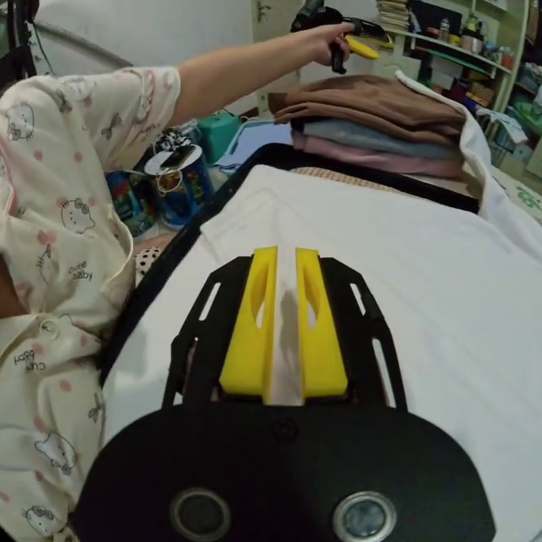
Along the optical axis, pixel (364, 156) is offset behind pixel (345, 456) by 43.1cm.
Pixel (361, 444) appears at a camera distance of 4.2cm.
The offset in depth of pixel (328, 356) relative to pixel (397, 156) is -39.3cm.
